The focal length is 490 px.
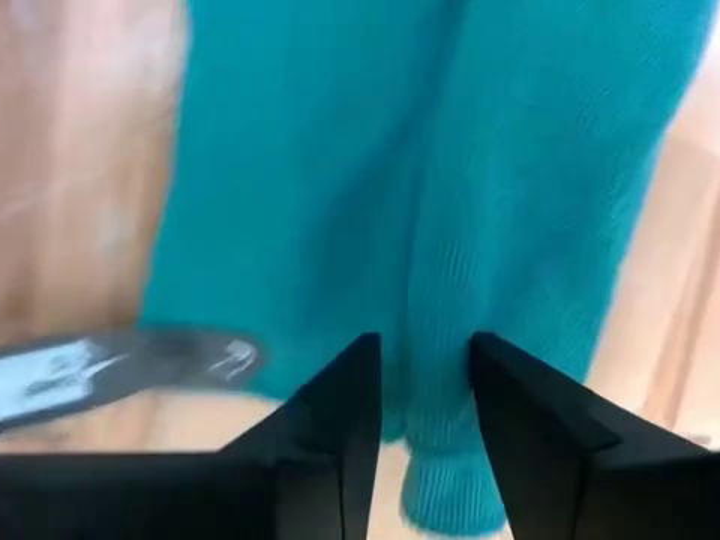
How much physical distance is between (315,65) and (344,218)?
3.8cm

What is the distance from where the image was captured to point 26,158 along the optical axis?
11.3 centimetres

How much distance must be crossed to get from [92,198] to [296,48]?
6.0 cm

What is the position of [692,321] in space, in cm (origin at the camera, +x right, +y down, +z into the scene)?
(14.0, 2.2, 19.4)

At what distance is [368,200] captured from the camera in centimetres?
12.9

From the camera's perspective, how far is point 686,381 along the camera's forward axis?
200mm

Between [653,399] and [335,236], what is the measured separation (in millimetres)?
159

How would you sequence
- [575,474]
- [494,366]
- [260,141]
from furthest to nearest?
[260,141] > [494,366] > [575,474]

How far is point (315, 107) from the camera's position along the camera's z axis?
0.123 meters

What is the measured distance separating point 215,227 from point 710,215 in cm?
18.7

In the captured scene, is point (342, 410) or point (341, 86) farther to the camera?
point (341, 86)

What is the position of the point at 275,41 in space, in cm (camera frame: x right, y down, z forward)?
(-2.0, -5.5, 11.8)

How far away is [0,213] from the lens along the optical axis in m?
0.113

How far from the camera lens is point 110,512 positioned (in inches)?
1.45

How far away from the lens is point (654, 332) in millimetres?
187

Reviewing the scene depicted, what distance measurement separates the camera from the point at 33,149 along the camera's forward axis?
0.113 meters

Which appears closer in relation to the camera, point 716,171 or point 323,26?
point 323,26

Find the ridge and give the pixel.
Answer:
[504,180]
